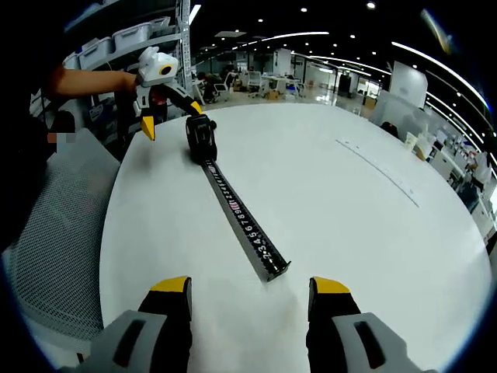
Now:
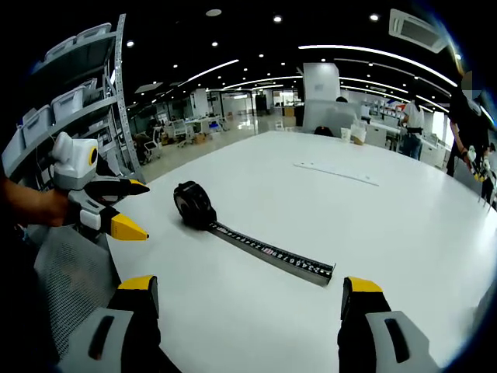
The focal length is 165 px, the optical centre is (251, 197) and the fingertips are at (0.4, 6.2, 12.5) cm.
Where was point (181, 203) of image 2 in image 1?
[188, 132]
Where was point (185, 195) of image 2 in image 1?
[191, 124]
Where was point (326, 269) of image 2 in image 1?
[277, 262]
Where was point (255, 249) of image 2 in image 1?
[224, 197]
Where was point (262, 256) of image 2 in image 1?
[225, 208]
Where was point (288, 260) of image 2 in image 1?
[245, 226]
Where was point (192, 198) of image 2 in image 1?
[195, 128]
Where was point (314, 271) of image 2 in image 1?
[261, 255]
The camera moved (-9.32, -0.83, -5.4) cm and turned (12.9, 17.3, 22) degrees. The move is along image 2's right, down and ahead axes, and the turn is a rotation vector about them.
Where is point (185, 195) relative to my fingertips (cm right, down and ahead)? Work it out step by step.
Same point in image 1: (191, 124)
Lens distortion: too large to triangulate
Depth: about 28.3 cm
Right of the camera: about -11.8 cm
Down from the camera: about -0.5 cm
From the fingertips = (right, down, depth) - fingertips = (-11.8, -0.5, 28.3) - (0.4, 6.2, 12.5) = (-12.2, -6.7, 15.8) cm
Between the fingers? no
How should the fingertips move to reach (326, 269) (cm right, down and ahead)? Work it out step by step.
Same point in image 1: (277, 262)
Lens distortion: too large to triangulate
Depth: about 19.3 cm
Right of the camera: about 10.3 cm
Down from the camera: about 9.7 cm
From the fingertips = (right, down, depth) - fingertips = (10.3, 9.7, 19.3) - (0.4, 6.2, 12.5) = (9.9, 3.5, 6.8) cm
Between the fingers? no
